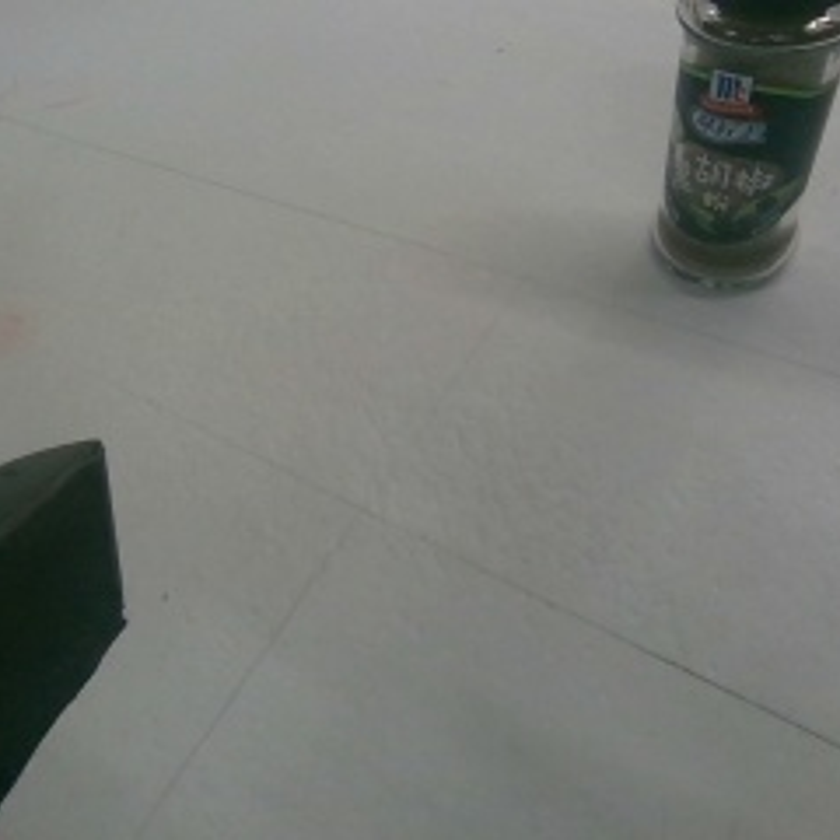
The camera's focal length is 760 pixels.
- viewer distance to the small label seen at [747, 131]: 184 millimeters
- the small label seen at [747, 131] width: 35 millimeters
